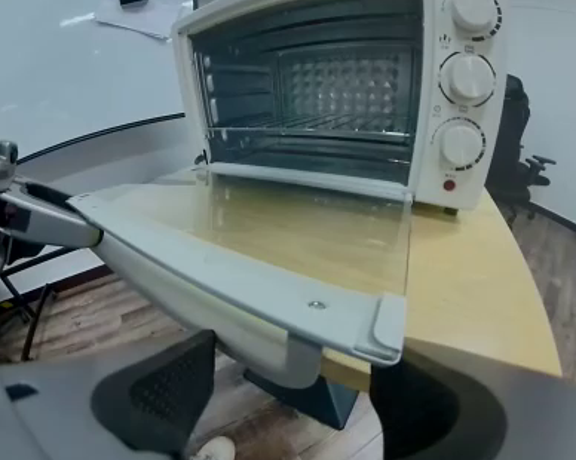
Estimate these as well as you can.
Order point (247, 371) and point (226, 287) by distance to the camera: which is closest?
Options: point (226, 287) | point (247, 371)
point (226, 287)
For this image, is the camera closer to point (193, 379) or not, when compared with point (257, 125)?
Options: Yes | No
Yes
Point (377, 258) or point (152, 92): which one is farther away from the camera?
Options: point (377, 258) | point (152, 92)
point (152, 92)
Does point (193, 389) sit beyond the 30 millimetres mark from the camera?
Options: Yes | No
Yes
